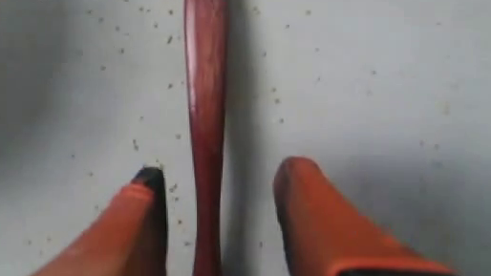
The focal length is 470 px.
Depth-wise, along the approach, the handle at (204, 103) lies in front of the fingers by 36 millimeters.
